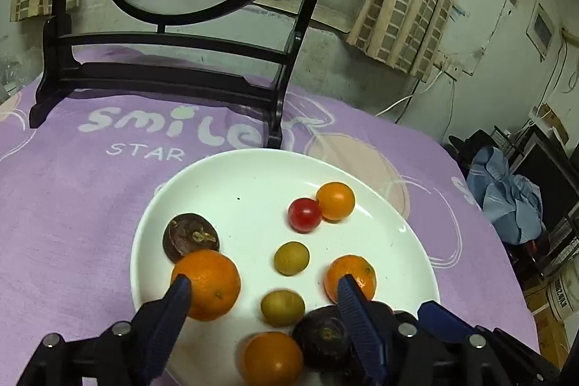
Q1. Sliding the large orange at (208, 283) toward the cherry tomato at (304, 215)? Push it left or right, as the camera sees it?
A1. Right.

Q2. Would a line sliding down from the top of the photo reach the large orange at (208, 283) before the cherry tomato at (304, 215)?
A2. No.

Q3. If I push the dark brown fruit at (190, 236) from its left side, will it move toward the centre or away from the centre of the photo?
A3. Toward the centre.

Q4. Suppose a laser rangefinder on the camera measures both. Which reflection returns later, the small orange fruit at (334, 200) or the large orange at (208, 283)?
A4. The small orange fruit.

